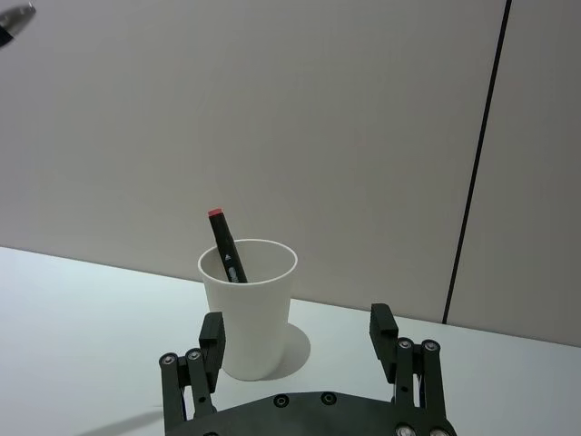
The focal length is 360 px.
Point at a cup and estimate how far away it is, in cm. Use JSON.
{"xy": [252, 306], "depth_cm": 28.8}
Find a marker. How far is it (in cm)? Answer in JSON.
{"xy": [224, 241], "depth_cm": 33.5}
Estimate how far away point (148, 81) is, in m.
0.41
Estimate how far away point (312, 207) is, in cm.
41.1
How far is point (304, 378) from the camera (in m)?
0.34
